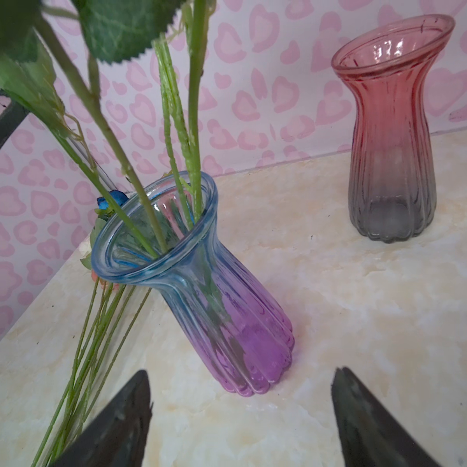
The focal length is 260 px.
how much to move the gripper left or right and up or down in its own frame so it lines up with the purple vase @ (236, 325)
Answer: 0.2cm to the left; 8.0cm down
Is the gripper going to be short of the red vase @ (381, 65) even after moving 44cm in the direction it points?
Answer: no
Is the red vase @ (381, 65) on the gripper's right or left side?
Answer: right
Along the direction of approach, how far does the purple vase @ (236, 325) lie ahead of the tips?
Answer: 10.8cm
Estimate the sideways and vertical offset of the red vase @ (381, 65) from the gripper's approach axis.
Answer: 12.1cm to the right; 10.8cm up
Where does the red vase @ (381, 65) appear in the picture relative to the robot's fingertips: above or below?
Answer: above
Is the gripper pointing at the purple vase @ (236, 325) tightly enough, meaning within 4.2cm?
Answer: no
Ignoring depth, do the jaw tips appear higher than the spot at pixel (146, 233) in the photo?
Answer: no
